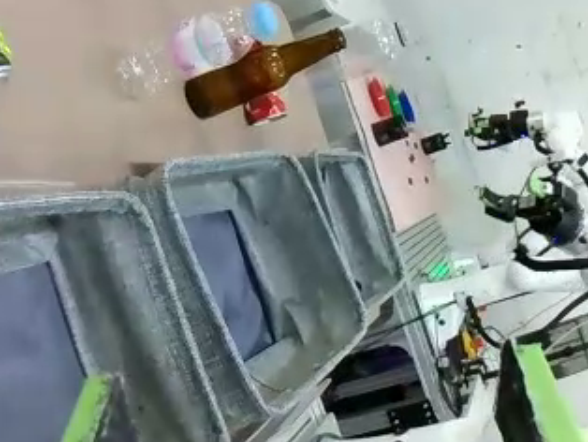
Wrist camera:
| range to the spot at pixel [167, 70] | 0.744 m |
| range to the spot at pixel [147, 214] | 0.483 m |
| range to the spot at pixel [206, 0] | 0.916 m |
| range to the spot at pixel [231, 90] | 0.766 m |
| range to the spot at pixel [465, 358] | 2.307 m |
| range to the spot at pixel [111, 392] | 0.128 m |
